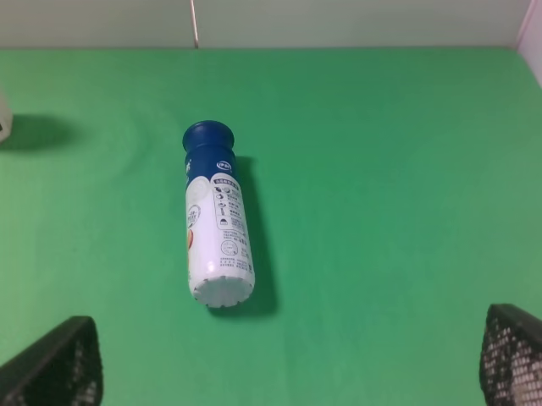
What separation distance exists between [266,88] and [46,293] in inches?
12.89

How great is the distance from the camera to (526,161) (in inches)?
20.64

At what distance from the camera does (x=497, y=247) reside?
44.6 cm

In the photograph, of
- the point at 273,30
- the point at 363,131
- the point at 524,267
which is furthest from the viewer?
the point at 273,30

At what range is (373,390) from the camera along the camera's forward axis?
0.357 meters

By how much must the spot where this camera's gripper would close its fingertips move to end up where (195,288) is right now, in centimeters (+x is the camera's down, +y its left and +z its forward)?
(3.0, 5.8, 24.6)

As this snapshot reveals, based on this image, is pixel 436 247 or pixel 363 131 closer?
pixel 436 247

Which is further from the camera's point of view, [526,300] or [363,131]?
[363,131]

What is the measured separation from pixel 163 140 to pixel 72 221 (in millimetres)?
127

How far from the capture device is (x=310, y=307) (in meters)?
0.400

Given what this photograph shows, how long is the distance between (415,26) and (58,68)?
435 millimetres

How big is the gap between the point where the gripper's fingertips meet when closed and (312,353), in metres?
0.267

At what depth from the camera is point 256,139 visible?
1.760 feet

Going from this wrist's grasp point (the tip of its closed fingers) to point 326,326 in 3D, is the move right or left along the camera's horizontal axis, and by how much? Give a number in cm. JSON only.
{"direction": "right", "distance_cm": 3.8}

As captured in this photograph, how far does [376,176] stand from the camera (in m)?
0.504

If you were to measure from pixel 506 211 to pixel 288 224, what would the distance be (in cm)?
20.1

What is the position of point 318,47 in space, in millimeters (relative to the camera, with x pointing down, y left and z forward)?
(-199, -57, 658)

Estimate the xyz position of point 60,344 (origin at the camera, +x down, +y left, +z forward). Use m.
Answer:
(0.027, 0.041, 0.100)

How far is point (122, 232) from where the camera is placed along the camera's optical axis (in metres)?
0.451

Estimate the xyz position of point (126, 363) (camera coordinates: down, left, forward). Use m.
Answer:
(0.113, 0.103, 0.368)

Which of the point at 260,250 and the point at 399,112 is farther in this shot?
the point at 399,112

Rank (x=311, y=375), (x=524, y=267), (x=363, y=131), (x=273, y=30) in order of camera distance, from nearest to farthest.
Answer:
(x=311, y=375)
(x=524, y=267)
(x=363, y=131)
(x=273, y=30)

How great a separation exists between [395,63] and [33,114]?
420mm

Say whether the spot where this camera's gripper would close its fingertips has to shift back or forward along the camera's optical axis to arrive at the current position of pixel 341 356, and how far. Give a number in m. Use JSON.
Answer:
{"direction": "forward", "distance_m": 0.253}

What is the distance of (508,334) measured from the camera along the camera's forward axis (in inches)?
4.21

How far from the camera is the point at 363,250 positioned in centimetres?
44.0

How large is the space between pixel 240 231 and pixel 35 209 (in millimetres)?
201
